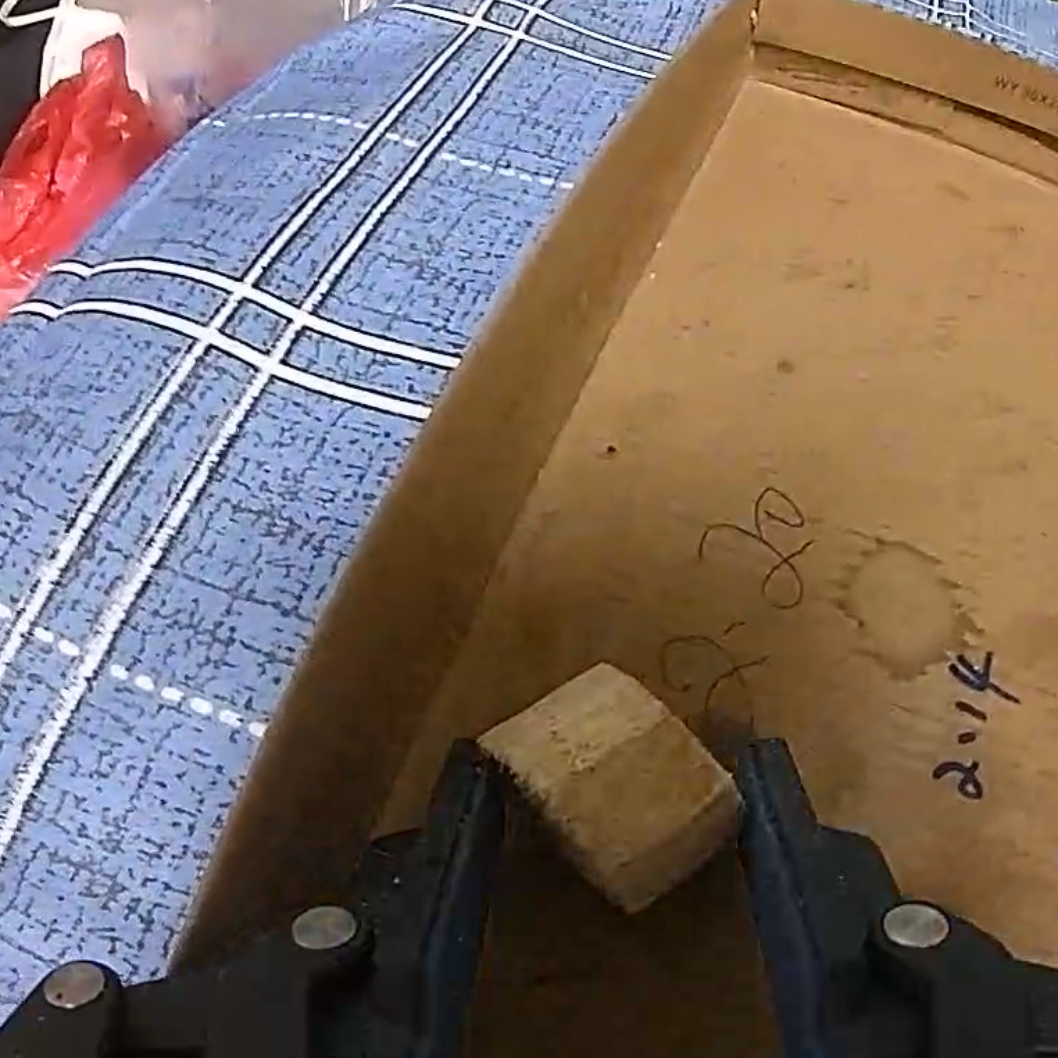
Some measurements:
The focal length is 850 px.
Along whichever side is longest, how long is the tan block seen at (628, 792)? 30 mm
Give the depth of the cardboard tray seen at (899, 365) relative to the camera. 183 mm
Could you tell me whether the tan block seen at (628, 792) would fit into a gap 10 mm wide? no
